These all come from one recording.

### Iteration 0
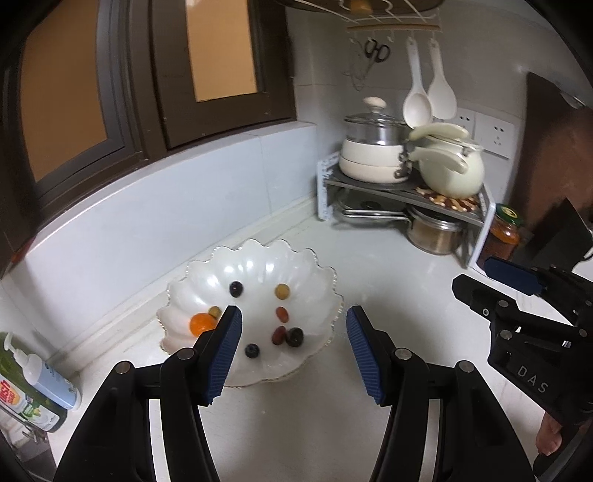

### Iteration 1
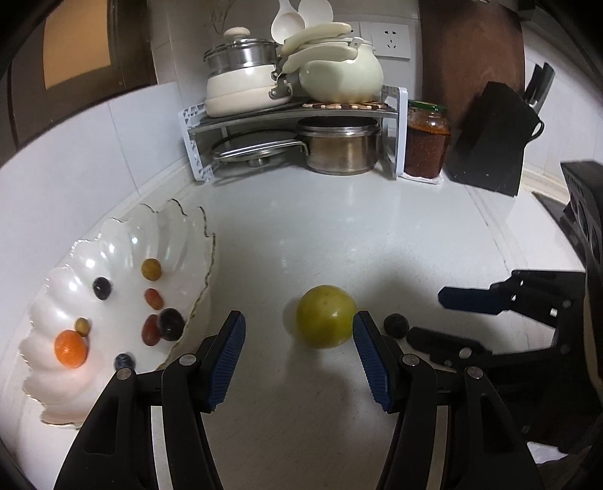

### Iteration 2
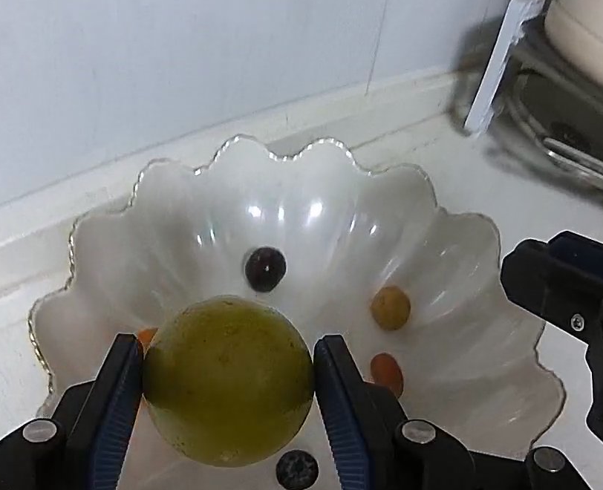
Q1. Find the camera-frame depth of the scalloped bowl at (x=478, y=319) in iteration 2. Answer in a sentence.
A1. It's 27.8 centimetres away.

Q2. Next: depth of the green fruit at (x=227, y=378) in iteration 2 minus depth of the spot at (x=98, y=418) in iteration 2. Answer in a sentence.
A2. The green fruit at (x=227, y=378) in iteration 2 is 2.3 centimetres farther back.

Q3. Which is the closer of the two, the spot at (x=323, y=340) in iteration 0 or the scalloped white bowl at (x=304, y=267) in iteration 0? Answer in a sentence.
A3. The nearer one is the spot at (x=323, y=340) in iteration 0.

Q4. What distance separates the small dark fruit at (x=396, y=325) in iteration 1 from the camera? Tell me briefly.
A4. Depth: 16.8 centimetres.

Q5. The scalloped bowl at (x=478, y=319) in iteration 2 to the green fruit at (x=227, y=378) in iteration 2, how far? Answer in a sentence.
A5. I'd say 22.1 centimetres.

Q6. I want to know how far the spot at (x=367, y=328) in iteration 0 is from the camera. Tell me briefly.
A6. Depth: 9.4 centimetres.

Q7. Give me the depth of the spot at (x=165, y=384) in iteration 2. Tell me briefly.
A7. Roughly 10.3 centimetres.

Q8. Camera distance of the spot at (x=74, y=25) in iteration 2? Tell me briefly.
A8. Depth: 20.1 centimetres.

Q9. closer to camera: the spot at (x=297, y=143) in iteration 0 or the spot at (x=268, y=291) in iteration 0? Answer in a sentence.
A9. The spot at (x=268, y=291) in iteration 0 is nearer the lens.

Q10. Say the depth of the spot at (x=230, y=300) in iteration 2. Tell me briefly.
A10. Approximately 11.7 centimetres.

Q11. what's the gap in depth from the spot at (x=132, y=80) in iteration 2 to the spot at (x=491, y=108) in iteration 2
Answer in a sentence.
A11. The gap is 20.6 centimetres.

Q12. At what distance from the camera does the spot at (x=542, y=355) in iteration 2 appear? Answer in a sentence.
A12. It's about 31.2 centimetres away.

